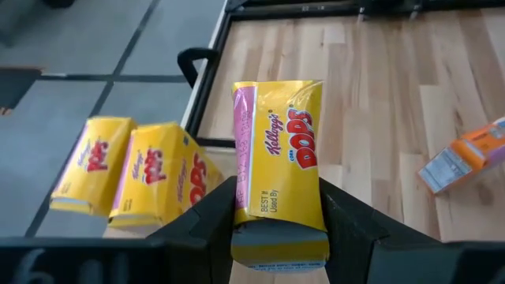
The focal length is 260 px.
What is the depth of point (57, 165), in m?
1.700
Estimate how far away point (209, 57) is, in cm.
57.7
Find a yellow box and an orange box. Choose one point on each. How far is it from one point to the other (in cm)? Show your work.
Yellow box: pixel (84, 189), depth ~ 17.0 cm
Orange box: pixel (474, 153), depth ~ 27.6 cm
Difference in the image plane ~ 35.5 cm
Depth difference = 27.6 - 17.0 = 10.6 cm
Distance = sqrt(difference in the image plane**2 + depth difference**2) = sqrt(35.5**2 + 10.6**2) = 37.0 cm
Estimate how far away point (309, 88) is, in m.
0.108
